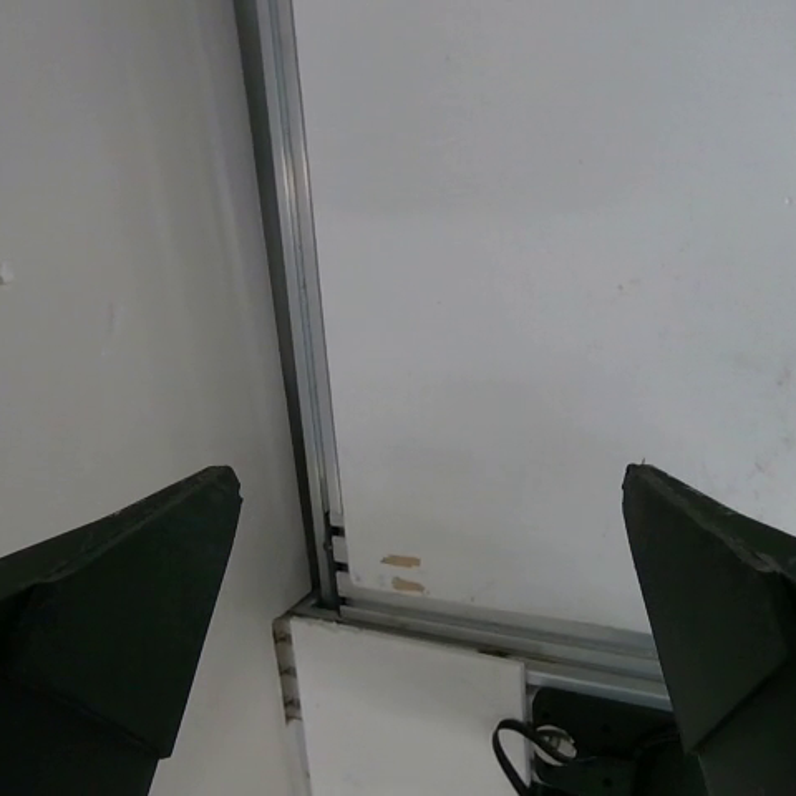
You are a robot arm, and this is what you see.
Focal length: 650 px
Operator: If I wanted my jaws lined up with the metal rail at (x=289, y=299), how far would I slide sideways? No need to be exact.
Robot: 4 inches left
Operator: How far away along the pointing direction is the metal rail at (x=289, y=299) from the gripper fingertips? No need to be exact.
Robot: About 11 inches
